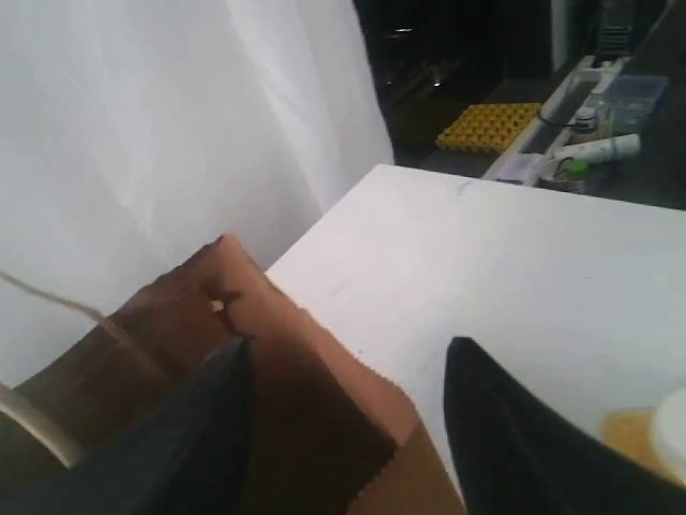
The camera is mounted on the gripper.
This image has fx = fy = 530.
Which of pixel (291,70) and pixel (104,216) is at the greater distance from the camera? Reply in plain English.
That would be pixel (291,70).
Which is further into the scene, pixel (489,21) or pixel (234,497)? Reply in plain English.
That's pixel (489,21).
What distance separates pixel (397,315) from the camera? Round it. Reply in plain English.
That's 55 centimeters.
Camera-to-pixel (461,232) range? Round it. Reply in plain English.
Roughly 63 centimeters from the viewpoint.
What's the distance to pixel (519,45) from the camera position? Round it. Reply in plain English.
About 238 centimeters from the camera.
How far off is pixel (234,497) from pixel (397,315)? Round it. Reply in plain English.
I get 45 centimeters.
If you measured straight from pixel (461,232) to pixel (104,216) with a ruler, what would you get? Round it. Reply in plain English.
The distance is about 40 centimeters.
